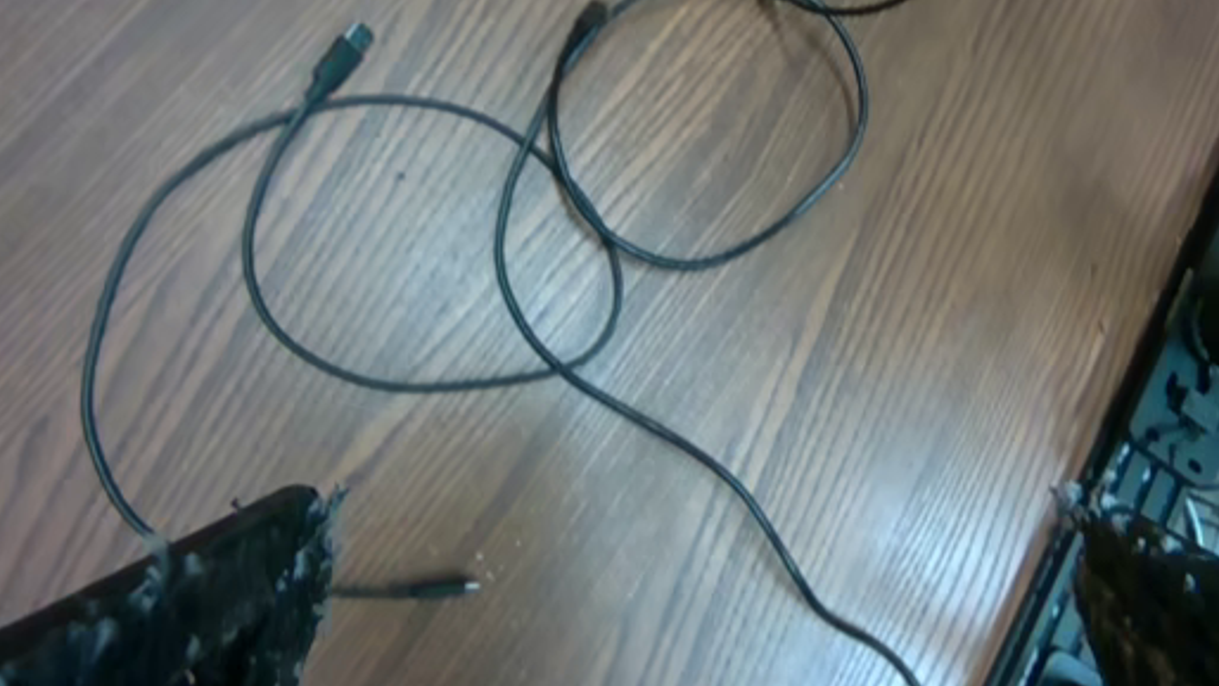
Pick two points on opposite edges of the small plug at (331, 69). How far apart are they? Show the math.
Actual size ≈ 5.0 cm
Edge pixels: (307, 101), (366, 27)
Size in pixels = √((366 − 307)² + (101 − 27)²) = 95 px
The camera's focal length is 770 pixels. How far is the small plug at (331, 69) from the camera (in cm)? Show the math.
Depth = focal length × actual size / size in pixels = 770 × 5.0 / 95 = 40.5 cm
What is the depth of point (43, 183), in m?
0.37
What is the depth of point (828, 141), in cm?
47.3
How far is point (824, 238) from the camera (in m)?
0.46
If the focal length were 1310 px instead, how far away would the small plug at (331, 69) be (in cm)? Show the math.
Depth = focal length × actual size / size in pixels = 1310 × 5.0 / 95 = 68.9 cm
